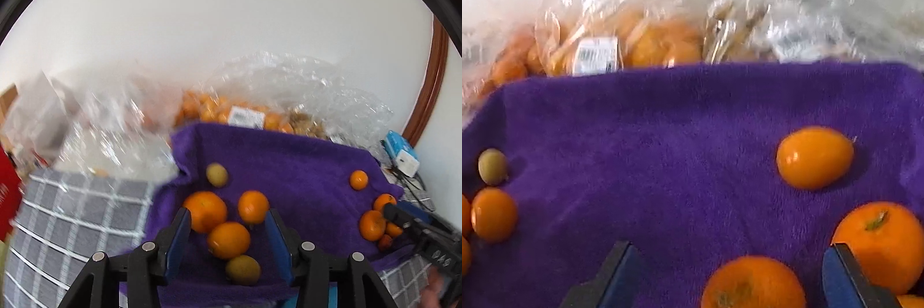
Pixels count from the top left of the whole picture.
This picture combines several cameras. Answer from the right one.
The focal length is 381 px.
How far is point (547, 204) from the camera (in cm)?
22.1
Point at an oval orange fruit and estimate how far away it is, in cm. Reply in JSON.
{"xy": [814, 156], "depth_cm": 18.5}
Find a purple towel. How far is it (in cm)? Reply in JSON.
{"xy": [699, 135], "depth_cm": 24.3}
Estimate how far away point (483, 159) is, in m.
0.23
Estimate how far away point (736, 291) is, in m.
0.13
